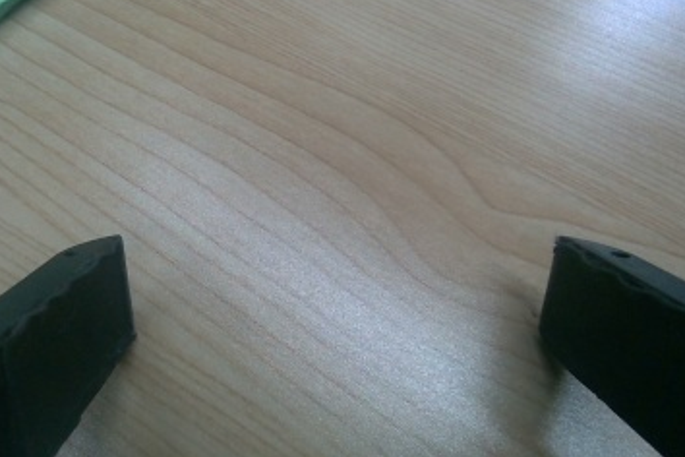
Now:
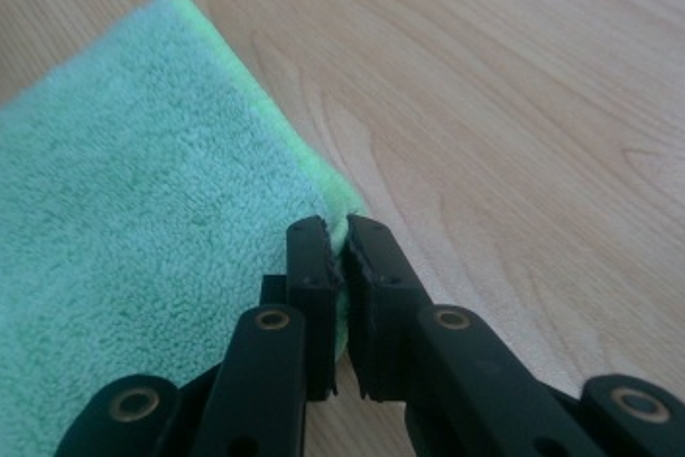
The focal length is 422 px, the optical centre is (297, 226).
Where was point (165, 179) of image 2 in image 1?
out of view
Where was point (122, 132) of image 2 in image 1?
out of view
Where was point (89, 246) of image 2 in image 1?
out of view
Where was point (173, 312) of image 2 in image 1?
out of view
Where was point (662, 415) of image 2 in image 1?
on the gripper
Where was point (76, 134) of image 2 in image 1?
out of view
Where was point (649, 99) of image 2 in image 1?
out of view
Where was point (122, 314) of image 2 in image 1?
out of view
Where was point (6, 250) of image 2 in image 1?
out of view
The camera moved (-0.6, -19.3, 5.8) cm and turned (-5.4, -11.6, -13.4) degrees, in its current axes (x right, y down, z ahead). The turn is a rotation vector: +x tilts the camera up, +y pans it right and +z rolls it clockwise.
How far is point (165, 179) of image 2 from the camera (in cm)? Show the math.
In image 1: out of view, so can't triangulate
Estimated depth ≈ 10.3 cm
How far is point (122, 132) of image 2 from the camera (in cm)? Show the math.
In image 1: out of view, so can't triangulate
Estimated depth ≈ 10.7 cm
